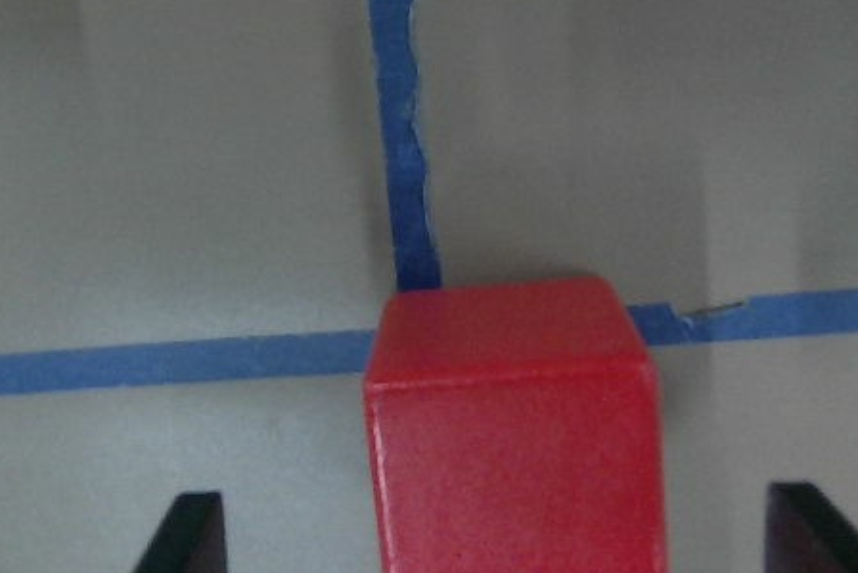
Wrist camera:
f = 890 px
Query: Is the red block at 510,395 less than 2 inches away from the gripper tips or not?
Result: yes
